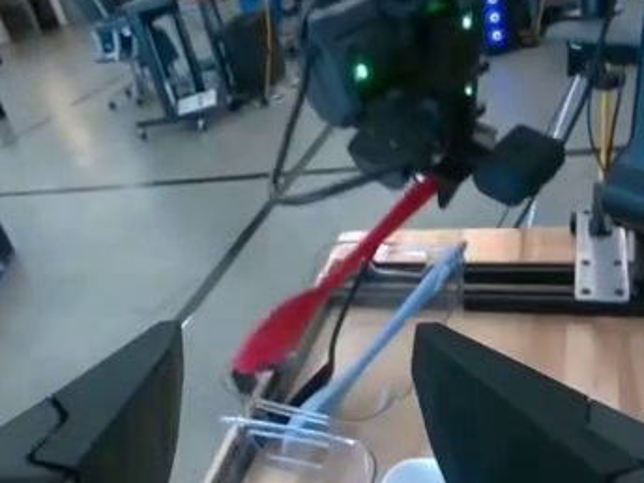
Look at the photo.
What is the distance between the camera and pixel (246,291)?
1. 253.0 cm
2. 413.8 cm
1.
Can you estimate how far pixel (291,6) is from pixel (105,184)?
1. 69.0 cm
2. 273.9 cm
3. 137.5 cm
2.
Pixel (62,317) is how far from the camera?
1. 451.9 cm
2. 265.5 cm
2.
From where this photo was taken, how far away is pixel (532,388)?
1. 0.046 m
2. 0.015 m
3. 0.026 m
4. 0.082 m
4.
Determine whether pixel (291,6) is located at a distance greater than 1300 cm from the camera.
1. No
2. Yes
1.
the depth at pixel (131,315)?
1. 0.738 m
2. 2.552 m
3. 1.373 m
2.
